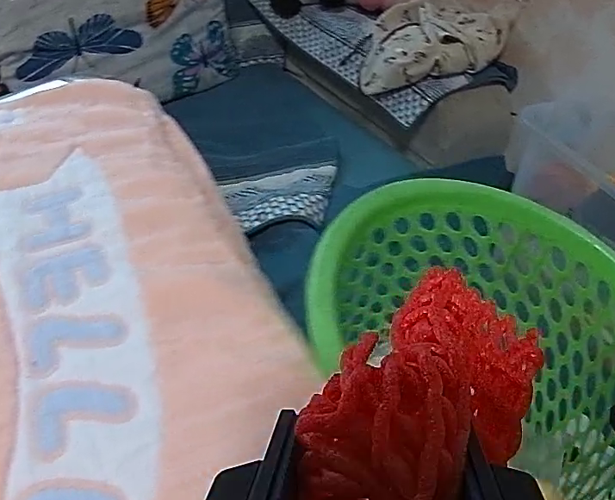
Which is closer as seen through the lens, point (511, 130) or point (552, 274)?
point (552, 274)

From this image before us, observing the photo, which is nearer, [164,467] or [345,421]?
[345,421]

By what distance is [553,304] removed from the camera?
0.396 meters

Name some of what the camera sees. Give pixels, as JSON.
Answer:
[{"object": "crumpled red foam-mesh fruit net", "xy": [415, 440]}]

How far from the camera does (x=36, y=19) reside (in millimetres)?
895

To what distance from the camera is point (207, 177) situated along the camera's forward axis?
39.6 cm

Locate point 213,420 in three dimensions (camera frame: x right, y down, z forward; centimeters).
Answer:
(-4.4, 7.7, 23.1)

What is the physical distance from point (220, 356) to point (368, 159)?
0.786 meters

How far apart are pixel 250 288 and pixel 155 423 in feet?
0.319

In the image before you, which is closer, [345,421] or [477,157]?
[345,421]

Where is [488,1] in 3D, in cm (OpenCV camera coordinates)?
(36.4, -53.1, 98.3)

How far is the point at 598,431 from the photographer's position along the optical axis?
34.8 cm

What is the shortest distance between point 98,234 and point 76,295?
2.06 inches

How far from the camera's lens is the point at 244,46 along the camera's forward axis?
1285mm

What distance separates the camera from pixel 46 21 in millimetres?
906

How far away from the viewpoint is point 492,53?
0.936 m

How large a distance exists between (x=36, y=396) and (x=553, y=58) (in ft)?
3.270

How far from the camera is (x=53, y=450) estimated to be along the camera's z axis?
210 mm
